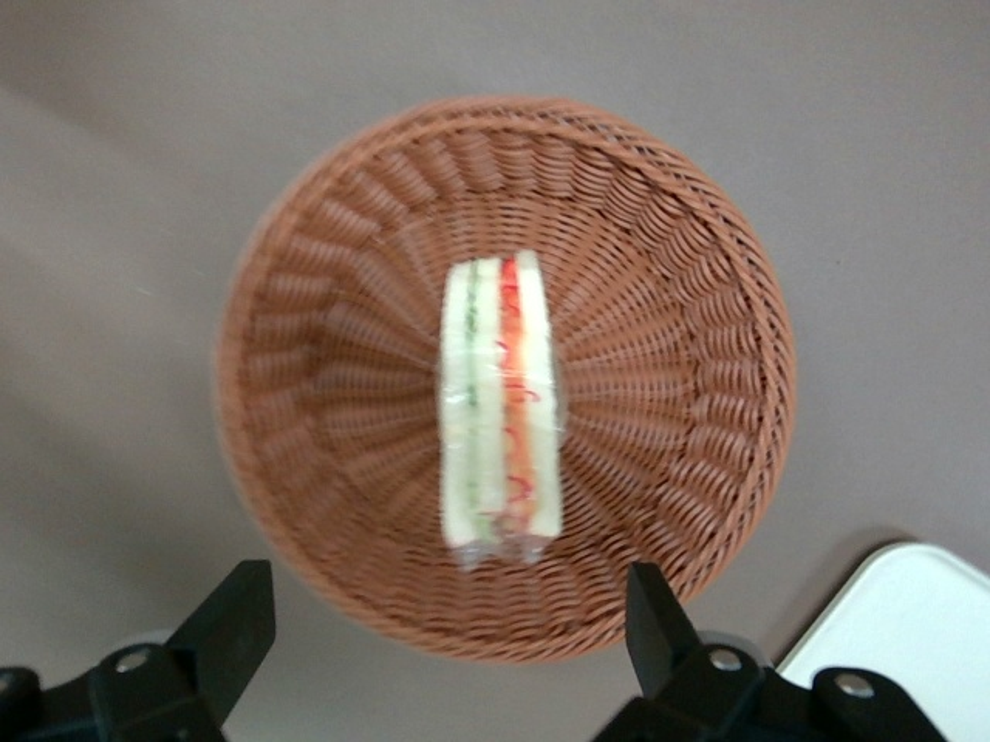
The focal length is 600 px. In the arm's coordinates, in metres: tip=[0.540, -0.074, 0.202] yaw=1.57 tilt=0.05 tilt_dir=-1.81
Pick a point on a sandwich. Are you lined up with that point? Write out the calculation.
Sandwich: pixel (500, 405)
Where the gripper would land: (477, 483)
Gap right in the image ≈ 0.009 m
Gap up in the image ≈ 0.028 m
Image right, in the arm's axes = (cos(yaw), sin(yaw)) = (cos(1.57), sin(1.57)) = (0.001, 1.000)
Image up, in the arm's axes = (-sin(yaw), cos(yaw)) = (-1.000, 0.001)
Move = gap right * image right + gap up * image up = 0.009 * (0.001, 1.000) + 0.028 * (-1.000, 0.001) = (-0.028, 0.009) m
Target = tip + move = (0.540, -0.074) + (-0.028, 0.009) = (0.512, -0.065) m
Length of the move = sqrt((-0.028)^2 + 0.009^2) = 0.029 m
Lined up (within 0.02 m)? 0.029 >= 0.02, so no
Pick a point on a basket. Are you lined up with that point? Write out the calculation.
Basket: pixel (679, 309)
Where the gripper would land: (477, 483)
Gap right in the image ≈ 0.105 m
Gap up in the image ≈ 0.062 m
Image right, in the arm's axes = (cos(yaw), sin(yaw)) = (cos(1.57), sin(1.57)) = (0.001, 1.000)
Image up, in the arm's axes = (-sin(yaw), cos(yaw)) = (-1.000, 0.001)
Move = gap right * image right + gap up * image up = 0.105 * (0.001, 1.000) + 0.062 * (-1.000, 0.001) = (-0.062, 0.105) m
Target = tip + move = (0.540, -0.074) + (-0.062, 0.105) = (0.478, 0.031) m
Length of the move = sqrt((-0.062)^2 + 0.105^2) = 0.122 m
Lined up (within 0.02 m)? 0.122 >= 0.02, so no
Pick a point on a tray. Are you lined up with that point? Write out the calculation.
Tray: pixel (914, 634)
Where the gripper would land: (477, 483)
Gap right in the image ≈ 0.260 m
Gap up in the image ≈ -0.140 m
Image right, in the arm's axes = (cos(yaw), sin(yaw)) = (cos(1.57), sin(1.57)) = (0.001, 1.000)
Image up, in the arm's axes = (-sin(yaw), cos(yaw)) = (-1.000, 0.001)
Move = gap right * image right + gap up * image up = 0.260 * (0.001, 1.000) + (-0.140) * (-1.000, 0.001) = (0.140, 0.260) m
Target = tip + move = (0.540, -0.074) + (0.140, 0.260) = (0.680, 0.186) m
Length of the move = sqrt(0.140^2 + 0.260^2) = 0.295 m
Lined up (within 0.02 m)? 0.295 >= 0.02, so no
